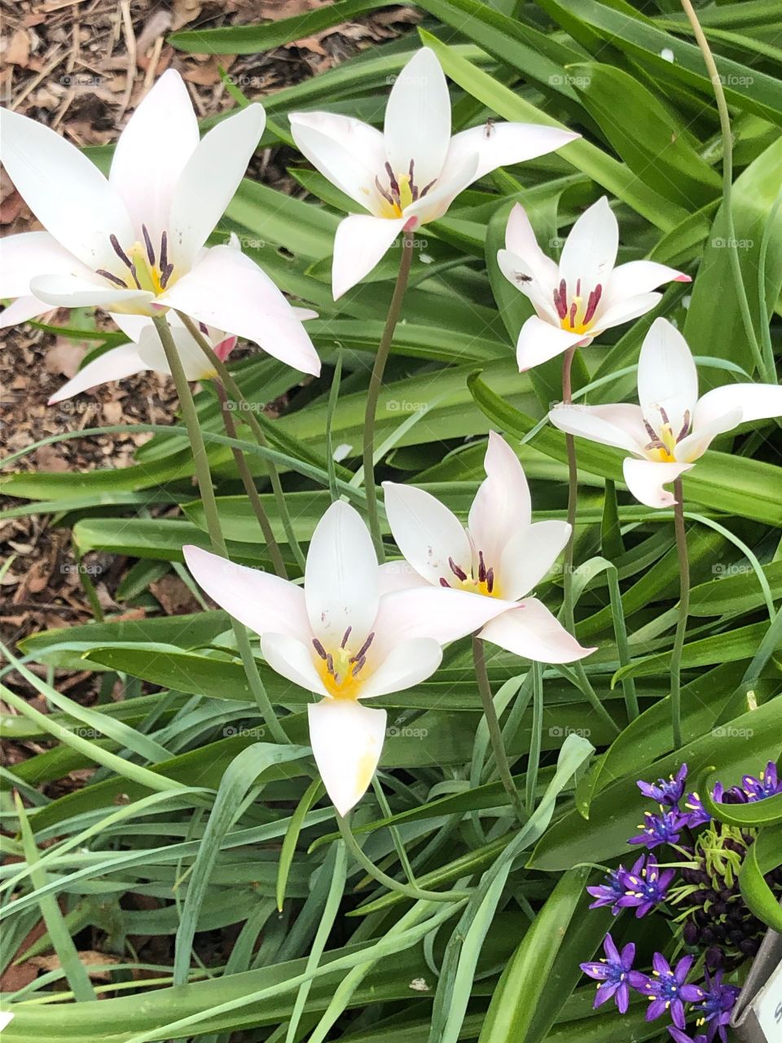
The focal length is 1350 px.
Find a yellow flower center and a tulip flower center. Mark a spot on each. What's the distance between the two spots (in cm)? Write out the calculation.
Yellow flower center: pixel (343, 666), depth: about 36.6 cm
Tulip flower center: pixel (141, 266), depth: about 38.3 cm
Offset across the image: about 12.5 cm
Depth offset = 38.3 - 36.6 = 1.7 cm
Distance = sqrt(offset across the image^2 + depth offset^2) = sqrt(12.5^2 + 1.7^2) = 12.6 cm
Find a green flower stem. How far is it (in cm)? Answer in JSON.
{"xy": [215, 518], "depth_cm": 38.4}
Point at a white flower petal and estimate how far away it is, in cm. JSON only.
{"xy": [155, 155], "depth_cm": 38.5}
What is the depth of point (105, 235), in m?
0.379
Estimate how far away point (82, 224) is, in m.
0.376
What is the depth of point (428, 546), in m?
0.394
